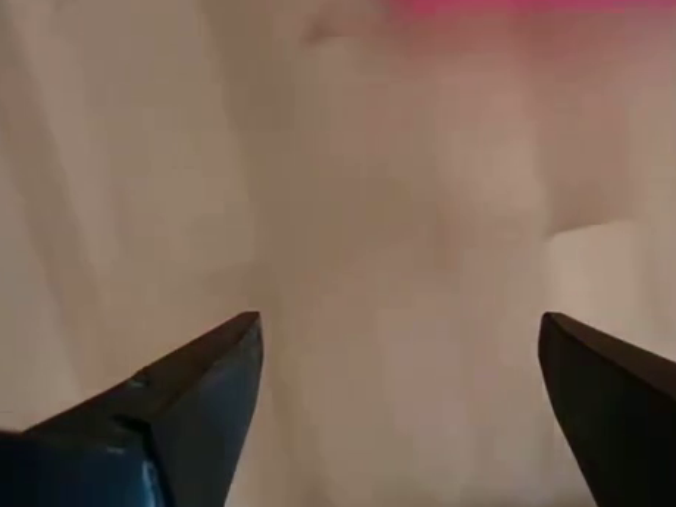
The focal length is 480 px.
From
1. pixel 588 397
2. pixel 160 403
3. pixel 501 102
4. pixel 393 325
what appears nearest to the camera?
pixel 160 403

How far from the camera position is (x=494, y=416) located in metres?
0.24

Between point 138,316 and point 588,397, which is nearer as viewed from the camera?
point 588,397

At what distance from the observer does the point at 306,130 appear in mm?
230

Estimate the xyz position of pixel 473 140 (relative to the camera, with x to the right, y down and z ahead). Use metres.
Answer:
(0.064, -0.053, 0.222)

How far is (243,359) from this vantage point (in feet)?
0.29

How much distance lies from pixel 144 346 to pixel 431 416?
0.15 m

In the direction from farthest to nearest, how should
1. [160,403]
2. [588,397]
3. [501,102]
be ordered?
1. [501,102]
2. [588,397]
3. [160,403]

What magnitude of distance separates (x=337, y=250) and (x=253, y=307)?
53 millimetres

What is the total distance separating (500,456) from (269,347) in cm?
13.3

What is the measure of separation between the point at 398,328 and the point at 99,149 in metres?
0.17

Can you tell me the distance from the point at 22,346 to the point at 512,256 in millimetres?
262

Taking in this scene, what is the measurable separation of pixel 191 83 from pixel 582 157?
189 mm

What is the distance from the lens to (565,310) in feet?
0.75

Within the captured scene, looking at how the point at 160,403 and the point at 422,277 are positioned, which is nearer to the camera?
the point at 160,403

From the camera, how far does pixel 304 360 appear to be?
0.25 metres

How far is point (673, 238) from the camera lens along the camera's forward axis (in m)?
0.22

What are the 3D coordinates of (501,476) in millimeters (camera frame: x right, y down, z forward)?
(86, 117, 246)

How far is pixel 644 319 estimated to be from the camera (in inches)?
8.85

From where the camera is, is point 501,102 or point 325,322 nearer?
point 501,102

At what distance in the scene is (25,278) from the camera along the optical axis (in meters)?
0.26

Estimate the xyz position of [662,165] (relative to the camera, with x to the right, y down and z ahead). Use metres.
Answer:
(0.151, -0.041, 0.213)

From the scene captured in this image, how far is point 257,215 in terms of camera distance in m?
0.24
